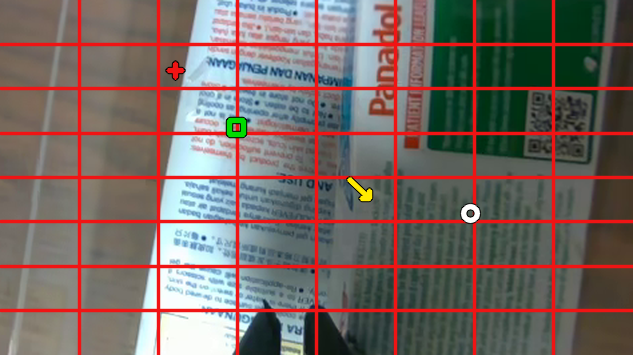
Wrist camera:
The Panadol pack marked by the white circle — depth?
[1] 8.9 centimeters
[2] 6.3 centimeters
1

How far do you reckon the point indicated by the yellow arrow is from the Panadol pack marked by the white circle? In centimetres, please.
2.1 centimeters

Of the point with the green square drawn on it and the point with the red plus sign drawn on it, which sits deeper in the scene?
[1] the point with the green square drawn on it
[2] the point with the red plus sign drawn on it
2

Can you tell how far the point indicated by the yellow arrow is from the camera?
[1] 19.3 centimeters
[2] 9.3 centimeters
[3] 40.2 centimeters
2

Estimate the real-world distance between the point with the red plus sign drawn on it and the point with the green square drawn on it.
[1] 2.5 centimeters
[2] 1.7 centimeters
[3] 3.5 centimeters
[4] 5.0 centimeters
4

